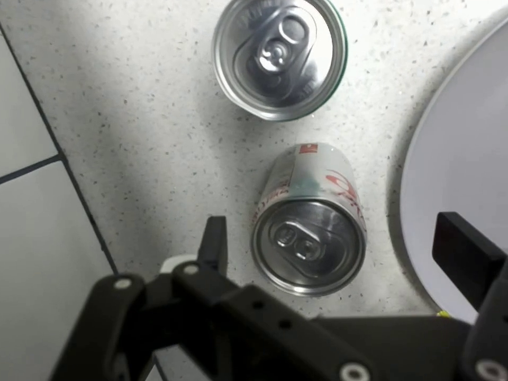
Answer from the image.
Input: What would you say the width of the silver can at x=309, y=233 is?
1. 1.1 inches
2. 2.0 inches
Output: 2. 2.0 inches
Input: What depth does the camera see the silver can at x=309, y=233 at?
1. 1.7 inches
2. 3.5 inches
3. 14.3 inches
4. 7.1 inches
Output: 4. 7.1 inches
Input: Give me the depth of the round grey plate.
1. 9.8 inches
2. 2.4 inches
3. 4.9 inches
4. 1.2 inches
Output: 1. 9.8 inches
